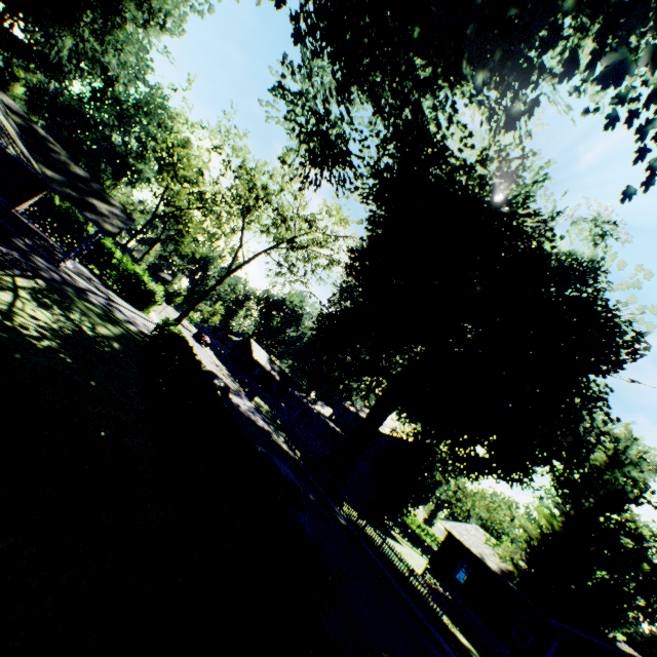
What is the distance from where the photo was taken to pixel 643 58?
7.52 ft

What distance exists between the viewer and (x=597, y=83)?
2.39 metres

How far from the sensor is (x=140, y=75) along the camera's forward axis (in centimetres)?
2953

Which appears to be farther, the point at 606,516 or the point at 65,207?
the point at 65,207

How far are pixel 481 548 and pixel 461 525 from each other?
3232 mm

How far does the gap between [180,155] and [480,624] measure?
2187 inches

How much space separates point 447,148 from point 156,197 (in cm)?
5856

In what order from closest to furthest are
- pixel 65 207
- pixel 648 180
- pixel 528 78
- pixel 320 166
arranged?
pixel 528 78, pixel 648 180, pixel 320 166, pixel 65 207

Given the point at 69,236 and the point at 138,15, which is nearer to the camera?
the point at 138,15

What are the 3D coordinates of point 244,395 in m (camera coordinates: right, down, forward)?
(-10.43, 8.39, 40.97)

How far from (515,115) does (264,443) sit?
24292 mm

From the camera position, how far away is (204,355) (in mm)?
45375

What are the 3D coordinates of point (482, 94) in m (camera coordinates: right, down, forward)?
(7.37, -11.14, 15.67)

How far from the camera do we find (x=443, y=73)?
378 inches

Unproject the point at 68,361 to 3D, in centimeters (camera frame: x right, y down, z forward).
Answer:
(-832, 107, 1051)

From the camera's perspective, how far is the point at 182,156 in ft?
140

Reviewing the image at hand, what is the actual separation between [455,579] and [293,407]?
34.0m

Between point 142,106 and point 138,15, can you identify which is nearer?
point 138,15

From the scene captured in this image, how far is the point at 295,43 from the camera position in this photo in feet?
27.4

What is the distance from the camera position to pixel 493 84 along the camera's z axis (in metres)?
12.1

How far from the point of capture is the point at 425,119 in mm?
15680

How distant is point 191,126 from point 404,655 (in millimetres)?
47631

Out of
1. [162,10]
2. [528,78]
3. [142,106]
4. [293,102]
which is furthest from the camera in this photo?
[142,106]
